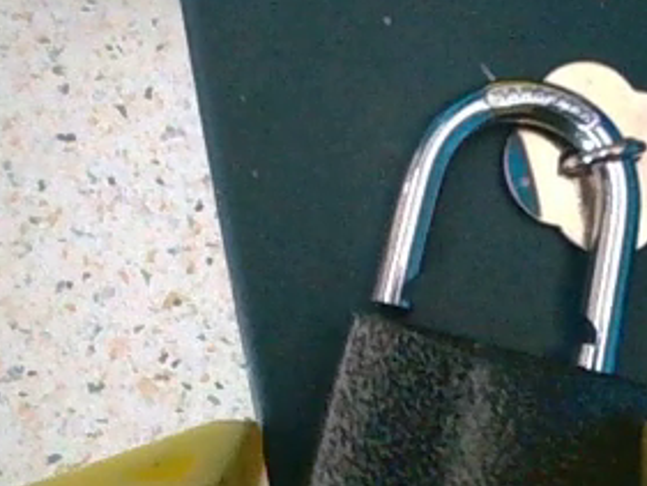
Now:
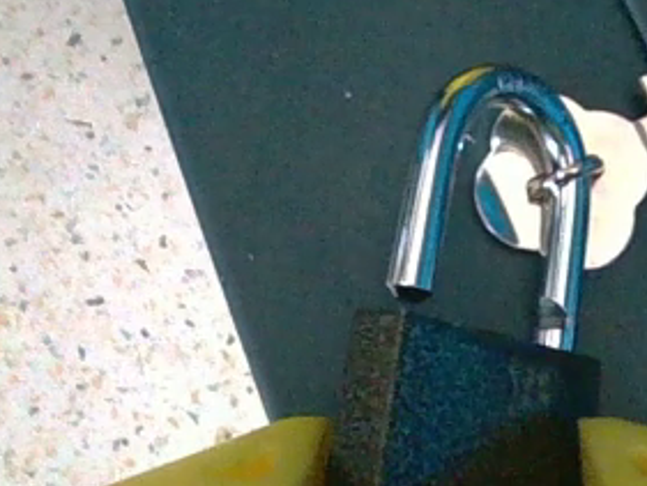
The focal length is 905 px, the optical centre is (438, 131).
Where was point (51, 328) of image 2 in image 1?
[14, 153]
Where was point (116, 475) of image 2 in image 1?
[54, 316]
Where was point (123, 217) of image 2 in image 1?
[111, 58]
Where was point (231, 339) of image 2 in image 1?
[199, 206]
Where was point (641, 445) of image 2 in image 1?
on the gripper
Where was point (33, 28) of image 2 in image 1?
out of view
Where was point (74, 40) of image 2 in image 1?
out of view
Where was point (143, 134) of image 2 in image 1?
out of view
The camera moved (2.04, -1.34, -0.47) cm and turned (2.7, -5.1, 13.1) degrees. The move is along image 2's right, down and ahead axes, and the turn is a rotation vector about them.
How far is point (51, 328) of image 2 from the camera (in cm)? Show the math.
Match in image 1: (14, 153)
Lens distortion: small
Without the rotation = (14, 153) rotated by (-2.7, 5.1, -13.1) degrees = (126, 278)
Disparity in x = 126 − 51 = 75 px
Pixels from centre = 126 − 438 = -312 px
Depth = (focal length × move right − pixels from centre × move ahead) ÷ disparity = (905 × 2.04 − (-312) × (-0.47)) ÷ 75 = (1846.2 − 146.64) ÷ 75 = 1699.56 ÷ 75 = 22.7 cm
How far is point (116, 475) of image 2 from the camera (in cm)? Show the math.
Match in image 1: (54, 316)
Lens distortion: small
Without the rotation = (54, 316) rotated by (-2.7, 5.1, -13.1) degrees = (196, 426)
Disparity in x = 196 − 116 = 80 px
Pixels from centre = 196 − 438 = -242 px
Depth = (focal length × move right − pixels from centre × move ahead) ÷ disparity = (905 × 2.04 − (-242) × (-0.47)) ÷ 80 = (1846.2 − 113.74) ÷ 80 = 1732.46 ÷ 80 = 21.7 cm
